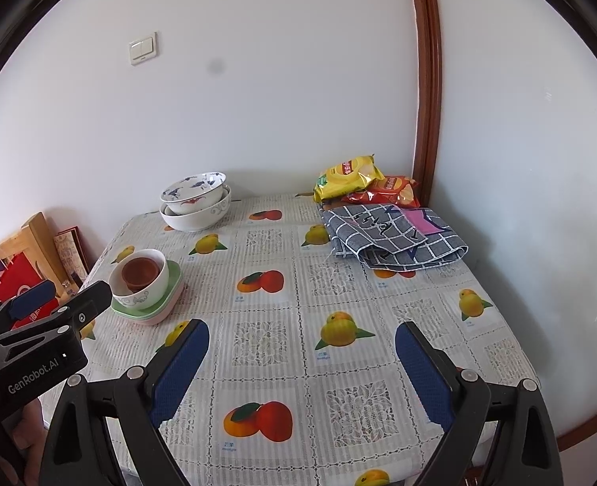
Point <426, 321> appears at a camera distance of 0.330 metres.
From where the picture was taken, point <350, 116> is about 0.628 metres away.
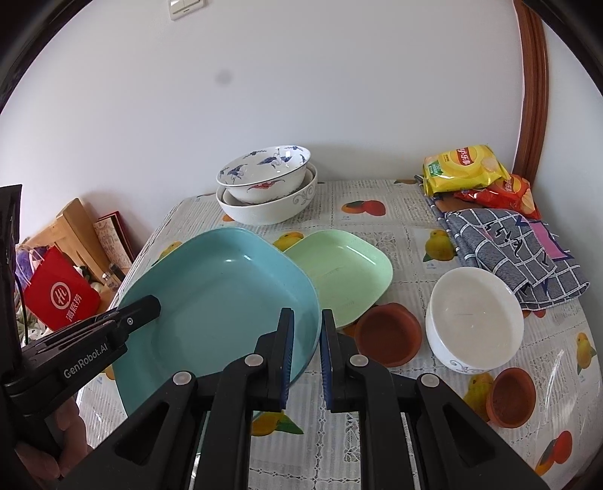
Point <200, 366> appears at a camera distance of 0.135 metres.
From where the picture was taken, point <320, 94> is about 0.399 metres away.
